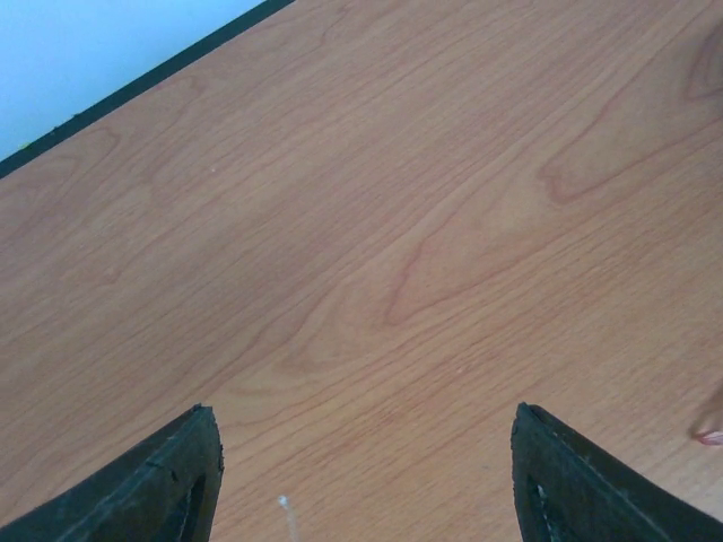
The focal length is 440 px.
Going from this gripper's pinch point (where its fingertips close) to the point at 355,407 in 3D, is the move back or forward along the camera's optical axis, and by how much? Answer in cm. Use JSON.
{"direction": "forward", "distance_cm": 11.2}

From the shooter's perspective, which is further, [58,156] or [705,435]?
[58,156]

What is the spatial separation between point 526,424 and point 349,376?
133 mm

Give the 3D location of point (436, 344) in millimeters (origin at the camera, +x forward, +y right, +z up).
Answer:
(211, 38, -35)

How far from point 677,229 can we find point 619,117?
0.068 metres

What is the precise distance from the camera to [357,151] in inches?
9.77

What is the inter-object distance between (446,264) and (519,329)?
1.82 inches

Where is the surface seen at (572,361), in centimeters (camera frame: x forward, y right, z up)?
(20.2, 9.8, -4.1)

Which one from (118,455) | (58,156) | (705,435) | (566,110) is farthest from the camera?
(58,156)

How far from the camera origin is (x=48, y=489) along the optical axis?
0.213 meters

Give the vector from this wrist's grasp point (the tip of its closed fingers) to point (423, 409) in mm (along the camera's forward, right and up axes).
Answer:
(108, 29, -28)

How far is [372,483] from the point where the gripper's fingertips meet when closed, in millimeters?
118

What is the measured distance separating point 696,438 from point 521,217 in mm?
123

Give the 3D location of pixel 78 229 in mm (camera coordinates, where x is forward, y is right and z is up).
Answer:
(255, -163, 25)

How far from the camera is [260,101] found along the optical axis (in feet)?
0.874

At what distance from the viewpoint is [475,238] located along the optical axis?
22.5 centimetres

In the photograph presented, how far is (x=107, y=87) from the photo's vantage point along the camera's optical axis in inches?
11.87

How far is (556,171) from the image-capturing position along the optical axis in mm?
230

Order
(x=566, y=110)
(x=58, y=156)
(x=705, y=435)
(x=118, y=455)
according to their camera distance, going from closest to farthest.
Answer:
(x=705, y=435) → (x=118, y=455) → (x=566, y=110) → (x=58, y=156)

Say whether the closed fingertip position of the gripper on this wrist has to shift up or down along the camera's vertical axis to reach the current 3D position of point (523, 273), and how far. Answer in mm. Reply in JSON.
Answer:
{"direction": "up", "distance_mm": 34}

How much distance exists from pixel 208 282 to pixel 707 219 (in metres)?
0.253

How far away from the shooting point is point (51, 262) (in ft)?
0.824

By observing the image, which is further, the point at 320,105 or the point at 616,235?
the point at 320,105

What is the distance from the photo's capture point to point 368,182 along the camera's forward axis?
0.242 meters

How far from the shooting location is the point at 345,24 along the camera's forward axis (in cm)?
27.6

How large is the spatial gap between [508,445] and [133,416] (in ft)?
0.592

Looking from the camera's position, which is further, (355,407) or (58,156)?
(58,156)
